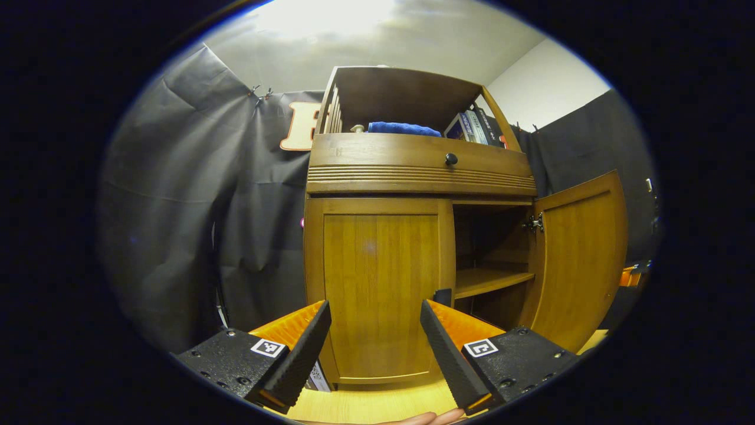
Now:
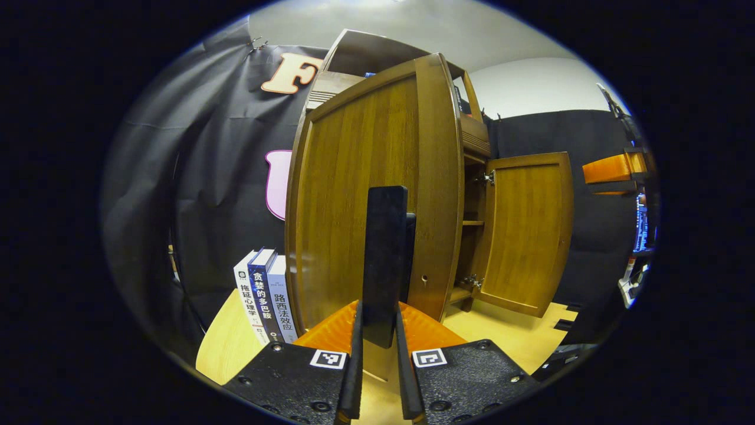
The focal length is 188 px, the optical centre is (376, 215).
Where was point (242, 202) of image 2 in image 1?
[284, 267]
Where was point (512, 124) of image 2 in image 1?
[550, 134]
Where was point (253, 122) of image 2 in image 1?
[282, 187]
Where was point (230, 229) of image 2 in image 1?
[275, 291]
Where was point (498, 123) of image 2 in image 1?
[537, 135]
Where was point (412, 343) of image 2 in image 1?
on the gripper
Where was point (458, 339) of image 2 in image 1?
on the gripper
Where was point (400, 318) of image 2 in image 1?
on the gripper
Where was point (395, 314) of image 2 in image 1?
on the gripper
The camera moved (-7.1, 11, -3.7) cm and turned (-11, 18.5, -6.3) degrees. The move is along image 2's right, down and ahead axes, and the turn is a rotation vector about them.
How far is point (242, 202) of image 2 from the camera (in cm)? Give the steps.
Same point in image 1: (284, 267)
Lens distortion: too large to triangulate
Depth ≈ 53.4 cm
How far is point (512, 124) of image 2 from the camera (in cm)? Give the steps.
Same point in image 1: (550, 134)
Lens distortion: too large to triangulate
Depth ≈ 102.8 cm
